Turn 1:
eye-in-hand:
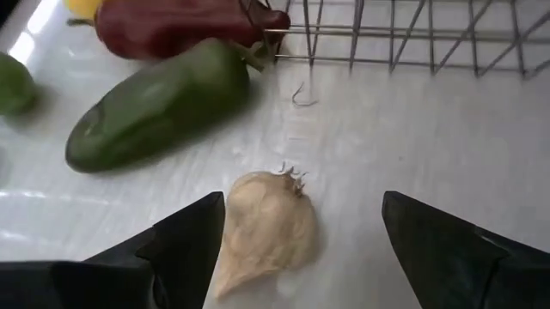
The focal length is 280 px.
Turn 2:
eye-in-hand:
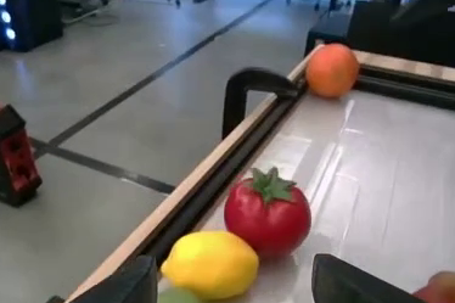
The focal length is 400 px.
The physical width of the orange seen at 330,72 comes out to 2.9 inches.
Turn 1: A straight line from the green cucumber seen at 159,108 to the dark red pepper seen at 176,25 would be 2.4 inches long.
